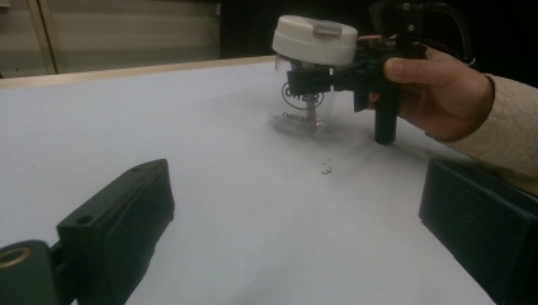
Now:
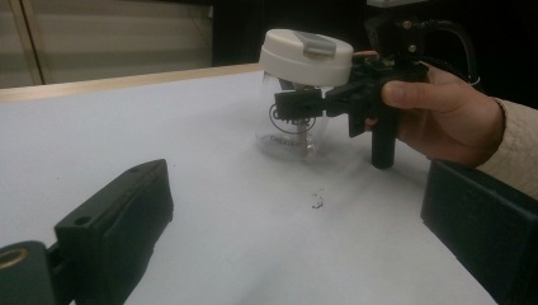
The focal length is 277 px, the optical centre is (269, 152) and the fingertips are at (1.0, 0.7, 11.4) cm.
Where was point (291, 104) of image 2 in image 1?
[301, 80]
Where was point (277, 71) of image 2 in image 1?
[289, 51]
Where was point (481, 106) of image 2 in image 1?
[473, 80]
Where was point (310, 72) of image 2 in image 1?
[319, 51]
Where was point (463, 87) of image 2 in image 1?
[458, 64]
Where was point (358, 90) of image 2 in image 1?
[362, 66]
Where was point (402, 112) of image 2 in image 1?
[403, 89]
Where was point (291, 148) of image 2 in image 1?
[301, 124]
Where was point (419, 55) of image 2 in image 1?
[418, 36]
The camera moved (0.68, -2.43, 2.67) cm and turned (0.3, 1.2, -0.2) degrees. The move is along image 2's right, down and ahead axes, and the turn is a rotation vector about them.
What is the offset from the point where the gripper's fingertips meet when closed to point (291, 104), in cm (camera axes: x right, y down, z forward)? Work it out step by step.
In image 1: (301, 80)
Lens distortion: small
Without the rotation = (301, 80) rotated by (-0.3, -1.2, 0.2) degrees = (295, 82)
Shift in y = 82 - 104 = -22 px
Pixels from centre = 82 - 152 = -70 px
Depth = (focal length × move down - pixels from centre × move ahead) / shift = (277 × (-2.43) - (-70) × 2.67) / (-22) = (-673.11 - (-186.9)) / (-22) = -486.21 / (-22) = 22.1 cm
Right of the camera = (x - centre x) × depth / focal length = (291 - 269) × 22.1 / 277 = 1.8 cm
Down from the camera = (y - centre y) × depth / focal length = (104 - 152) × 22.1 / 277 = -3.8 cm
Offset = (right, down, depth) - fingertips = (1.8, -3.8, 22.1) - (1.0, 0.7, 11.4) = (0.8, -4.5, 10.7) cm
Would closing now pinch that exact spot? no
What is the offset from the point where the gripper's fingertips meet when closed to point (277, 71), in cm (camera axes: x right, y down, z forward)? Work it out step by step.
In image 1: (289, 51)
Lens distortion: small
Without the rotation = (289, 51) rotated by (-0.3, -1.2, 0.2) degrees = (283, 53)
Shift in y = 53 - 71 = -18 px
Pixels from centre = 53 - 152 = -99 px
Depth = (focal length × move down - pixels from centre × move ahead) / shift = (277 × (-2.43) - (-99) × 2.67) / (-18) = (-673.11 - (-264.33)) / (-18) = -408.78 / (-18) = 22.7 cm
Right of the camera = (x - centre x) × depth / focal length = (277 - 269) × 22.7 / 277 = 0.7 cm
Down from the camera = (y - centre y) × depth / focal length = (71 - 152) × 22.7 / 277 = -6.6 cm
Offset = (right, down, depth) - fingertips = (0.7, -6.6, 22.7) - (1.0, 0.7, 11.4) = (-0.3, -7.3, 11.3) cm
Would closing now pinch that exact spot? no
